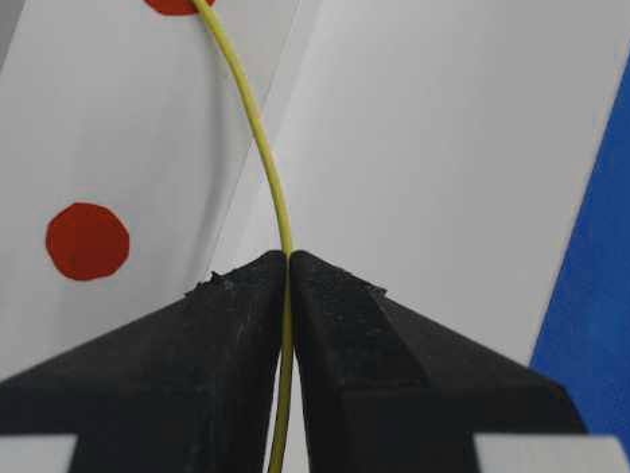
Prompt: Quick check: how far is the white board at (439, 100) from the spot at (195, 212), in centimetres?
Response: 6.9 cm

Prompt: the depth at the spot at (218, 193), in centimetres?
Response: 18.3 cm

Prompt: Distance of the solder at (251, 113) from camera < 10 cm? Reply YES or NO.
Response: NO

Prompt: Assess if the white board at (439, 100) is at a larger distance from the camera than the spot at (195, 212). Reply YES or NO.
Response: YES

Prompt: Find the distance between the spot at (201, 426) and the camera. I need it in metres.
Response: 0.071 m

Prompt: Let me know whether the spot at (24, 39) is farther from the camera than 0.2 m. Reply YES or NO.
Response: NO

